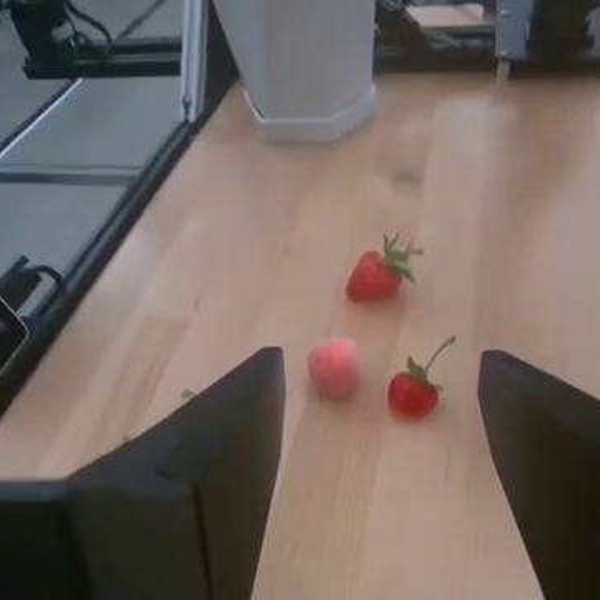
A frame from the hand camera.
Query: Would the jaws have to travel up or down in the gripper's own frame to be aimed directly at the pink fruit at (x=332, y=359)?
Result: Down.
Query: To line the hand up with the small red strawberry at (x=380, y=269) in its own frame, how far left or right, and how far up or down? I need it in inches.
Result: Right 0.9 inches, down 2.0 inches.
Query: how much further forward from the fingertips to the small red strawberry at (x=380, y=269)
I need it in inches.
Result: 9.5 inches.
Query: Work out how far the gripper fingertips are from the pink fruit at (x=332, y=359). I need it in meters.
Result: 0.195 meters.
